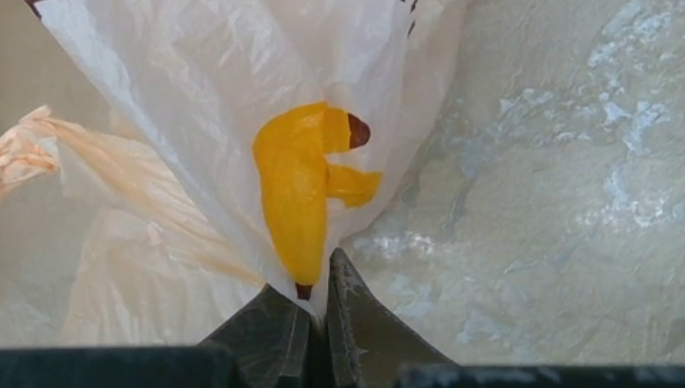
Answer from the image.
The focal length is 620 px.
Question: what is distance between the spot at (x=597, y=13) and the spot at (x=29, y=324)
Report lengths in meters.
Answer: 0.28 meters

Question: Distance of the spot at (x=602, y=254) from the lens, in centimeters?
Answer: 24 centimeters

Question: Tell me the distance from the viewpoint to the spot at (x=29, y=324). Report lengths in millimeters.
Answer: 292 millimeters

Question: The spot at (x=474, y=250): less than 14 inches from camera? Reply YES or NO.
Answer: YES

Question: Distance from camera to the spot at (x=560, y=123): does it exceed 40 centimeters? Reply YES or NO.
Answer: NO

